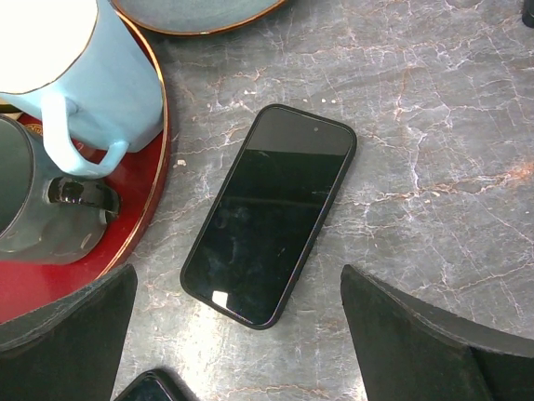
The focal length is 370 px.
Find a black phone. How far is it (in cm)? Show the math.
Position in the image: (272, 214)
Edge pixels: (221, 312), (314, 114)
Apparent size = √((314 - 221)² + (312 - 114)²) = 219 px
Actual size ≈ 15.0 cm
Depth = focal length · actual size / apparent size = 370 · 15.0 / 219 = 25.3 cm
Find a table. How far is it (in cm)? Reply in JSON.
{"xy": [430, 121], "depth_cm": 24.5}
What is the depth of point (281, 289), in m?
0.235
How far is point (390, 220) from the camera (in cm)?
23.8
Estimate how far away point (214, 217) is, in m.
0.258
